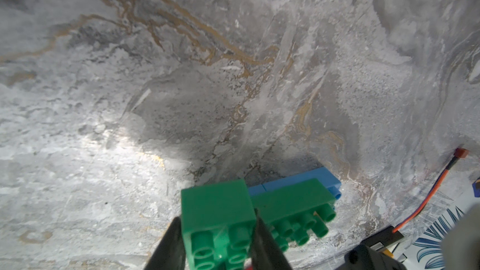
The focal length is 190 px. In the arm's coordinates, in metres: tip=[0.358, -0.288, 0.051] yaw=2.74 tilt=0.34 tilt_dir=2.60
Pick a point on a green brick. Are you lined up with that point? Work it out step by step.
Green brick: pixel (217, 218)
Where the gripper would land: (219, 228)
Offset right in the image: about -0.002 m
Offset up in the image: about 0.012 m
Image right, in the arm's axes = (cos(yaw), sin(yaw)) = (cos(2.74), sin(2.74)) = (-0.920, 0.391)
Image up, in the arm's axes = (-sin(yaw), cos(yaw)) = (-0.391, -0.920)
Move = offset right * image right + offset up * image up = -0.002 * (-0.920, 0.391) + 0.012 * (-0.391, -0.920) = (-0.003, -0.012) m
New position = tip + move = (0.358, -0.288) + (-0.003, -0.012) = (0.355, -0.300) m
Length of the move = sqrt((-0.003)^2 + (-0.012)^2) = 0.012 m
Lined up (within 0.02 m)? 0.012 < 0.02, so yes
